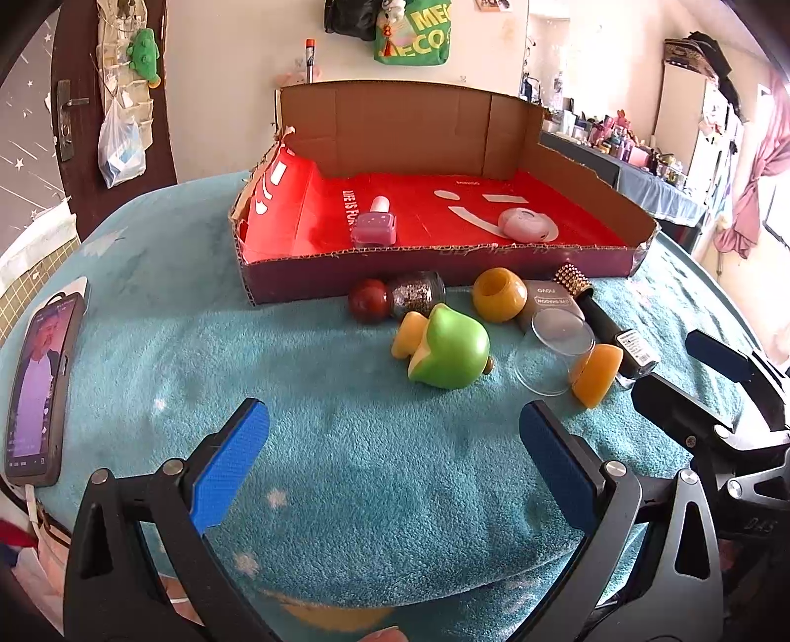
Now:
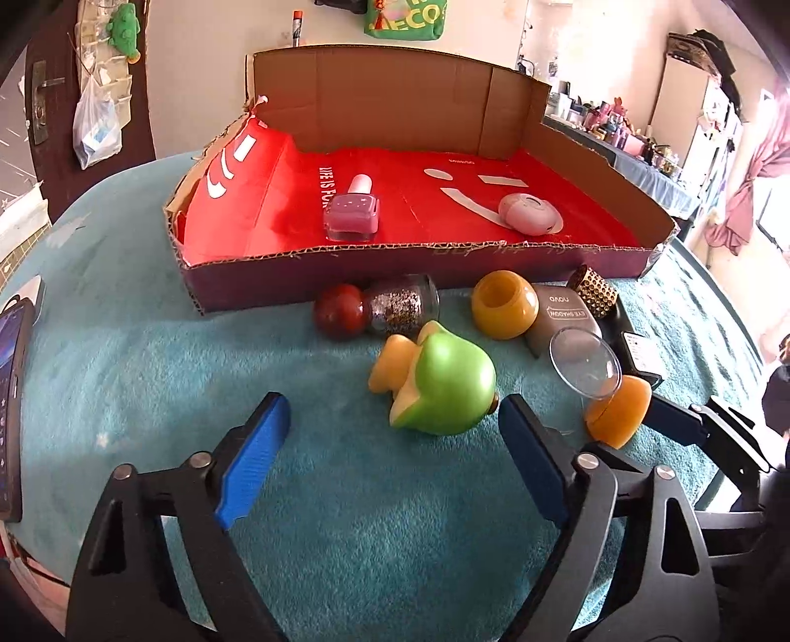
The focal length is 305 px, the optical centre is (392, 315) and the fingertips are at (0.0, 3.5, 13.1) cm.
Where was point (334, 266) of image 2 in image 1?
[362, 266]
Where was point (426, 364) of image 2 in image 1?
[434, 331]
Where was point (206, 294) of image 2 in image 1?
[259, 287]
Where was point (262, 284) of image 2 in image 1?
[305, 280]
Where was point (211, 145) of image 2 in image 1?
[255, 170]
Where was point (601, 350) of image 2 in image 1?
[582, 328]
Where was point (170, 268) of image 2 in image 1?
[221, 272]
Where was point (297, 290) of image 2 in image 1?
[333, 286]
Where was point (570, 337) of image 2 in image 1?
[554, 318]
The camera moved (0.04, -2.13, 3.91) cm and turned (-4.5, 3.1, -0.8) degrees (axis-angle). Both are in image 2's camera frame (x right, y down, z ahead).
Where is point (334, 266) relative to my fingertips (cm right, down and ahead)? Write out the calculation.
Match in image 1: (362, 266)
Lens distortion: small
With the camera's turn undone = (362, 266) rotated by (4.5, -3.1, 0.8) degrees = (345, 240)
Parallax in y = 240 − 266 = -26 px
Pixels from centre = 240 − 315 = -75 px
Depth = (focal length × move down − pixels from centre × move ahead) ÷ parallax = (305 × (-2.13) − (-75) × 3.91) ÷ (-26) = (-649.65 − (-293.25)) ÷ (-26) = -356.4 ÷ (-26) = 13.7 cm
Right of the camera = (x − centre x) × depth ÷ focal length = (334 − 392) × 13.7 ÷ 305 = -2.6 cm
Down from the camera = (y − centre y) × depth ÷ focal length = (266 − 315) × 13.7 ÷ 305 = -2.2 cm
From the fingertips = (right, down, depth) − fingertips = (-2.6, -2.2, 13.7) − (0.0, 3.5, 13.1) = (-2.6, -5.7, 0.6) cm
Between the fingers? no
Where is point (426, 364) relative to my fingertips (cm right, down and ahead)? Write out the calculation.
Match in image 1: (434, 331)
Lens distortion: small
With the camera's turn undone = (434, 331) rotated by (4.5, -3.1, 0.8) degrees = (417, 307)
Parallax in y = 307 − 364 = -57 px
Pixels from centre = 307 − 315 = -8 px
Depth = (focal length × move down − pixels from centre × move ahead) ÷ parallax = (305 × (-2.13) − (-8) × 3.91) ÷ (-57) = (-649.65 − (-31.28)) ÷ (-57) = -618.37 ÷ (-57) = 10.8 cm
Right of the camera = (x − centre x) × depth ÷ focal length = (426 − 392) × 10.8 ÷ 305 = 1.2 cm
Down from the camera = (y − centre y) × depth ÷ focal length = (364 − 315) × 10.8 ÷ 305 = 1.7 cm
From the fingertips = (right, down, depth) − fingertips = (1.2, 1.7, 10.8) − (0.0, 3.5, 13.1) = (1.2, -1.8, -2.3) cm
Between the fingers? no
